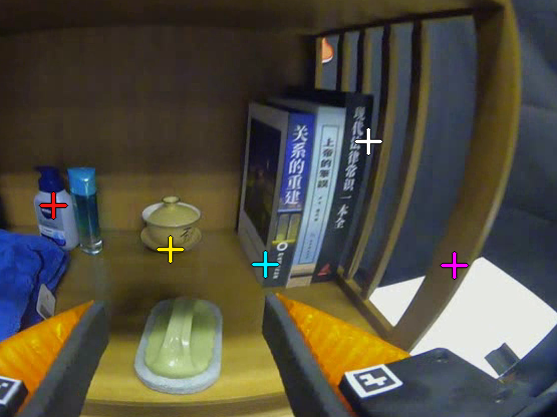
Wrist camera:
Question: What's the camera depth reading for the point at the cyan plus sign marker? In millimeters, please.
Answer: ~419 millimeters

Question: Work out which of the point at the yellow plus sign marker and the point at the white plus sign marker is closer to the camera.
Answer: the point at the white plus sign marker

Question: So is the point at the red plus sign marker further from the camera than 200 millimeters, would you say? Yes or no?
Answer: yes

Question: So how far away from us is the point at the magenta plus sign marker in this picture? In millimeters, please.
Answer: ~255 millimeters

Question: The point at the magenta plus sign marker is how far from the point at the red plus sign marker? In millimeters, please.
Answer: ~493 millimeters

